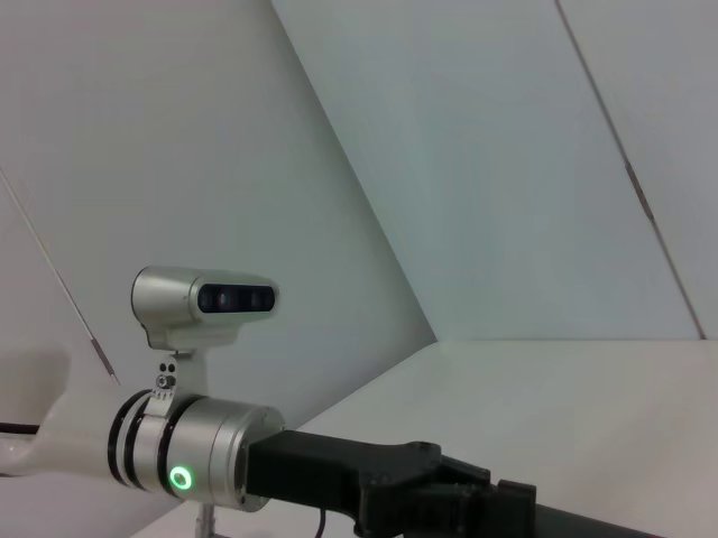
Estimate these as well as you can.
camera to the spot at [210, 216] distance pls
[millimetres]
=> 773 mm
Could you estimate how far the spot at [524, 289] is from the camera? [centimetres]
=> 67.2 cm
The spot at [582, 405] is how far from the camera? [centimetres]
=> 51.9 cm
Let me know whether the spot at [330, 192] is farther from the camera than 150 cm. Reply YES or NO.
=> NO
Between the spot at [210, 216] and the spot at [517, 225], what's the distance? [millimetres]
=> 347 mm
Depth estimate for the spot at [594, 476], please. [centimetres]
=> 42.2 cm
